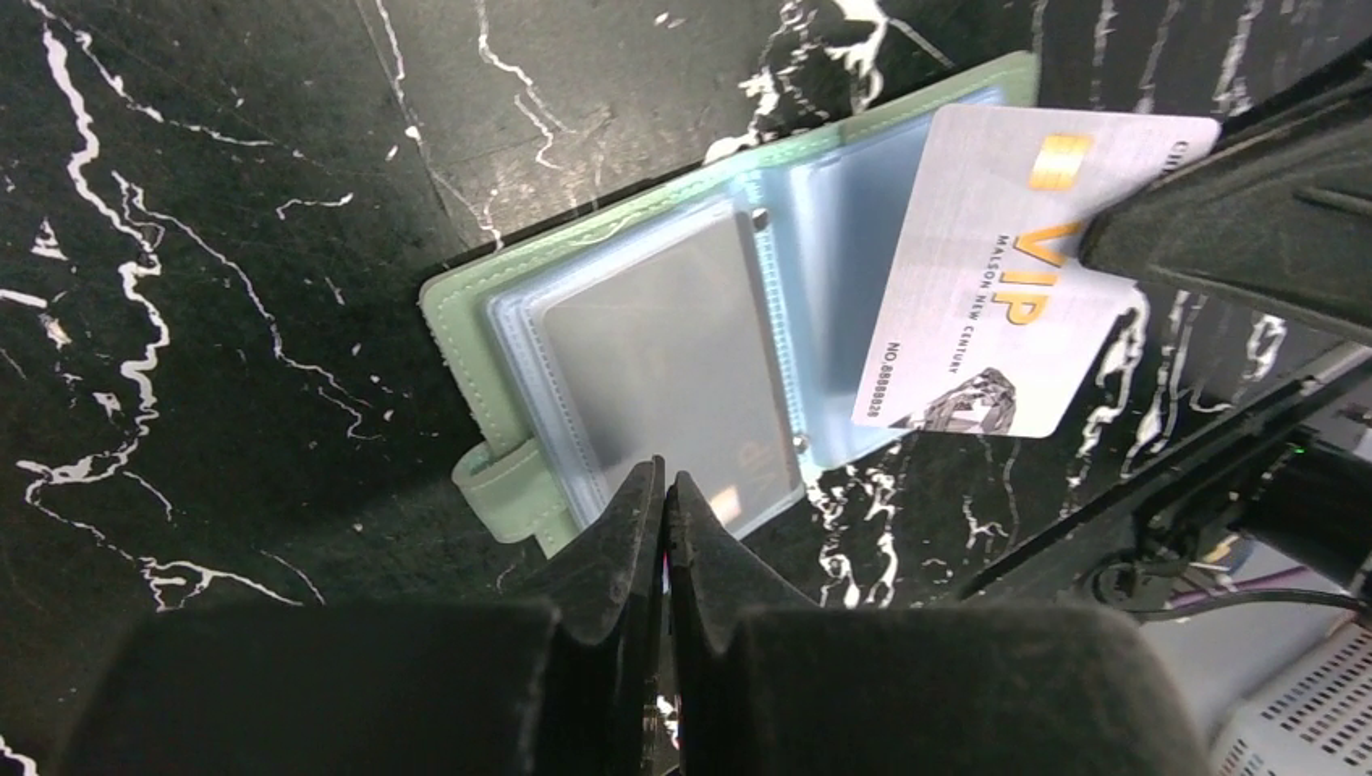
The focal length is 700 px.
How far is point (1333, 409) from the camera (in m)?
0.384
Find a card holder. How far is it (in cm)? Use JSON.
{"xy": [774, 225], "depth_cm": 16.6}
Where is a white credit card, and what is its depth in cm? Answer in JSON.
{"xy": [997, 316], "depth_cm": 15.9}
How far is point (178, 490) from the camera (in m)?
0.139
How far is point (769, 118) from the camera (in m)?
0.160
